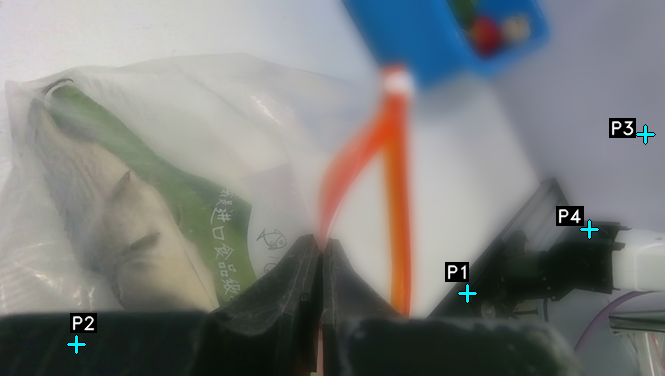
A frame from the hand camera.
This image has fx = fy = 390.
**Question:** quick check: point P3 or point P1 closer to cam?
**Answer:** point P1

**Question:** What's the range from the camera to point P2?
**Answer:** 32 millimetres

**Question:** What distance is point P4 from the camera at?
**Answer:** 461 millimetres

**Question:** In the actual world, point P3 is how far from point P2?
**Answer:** 824 millimetres

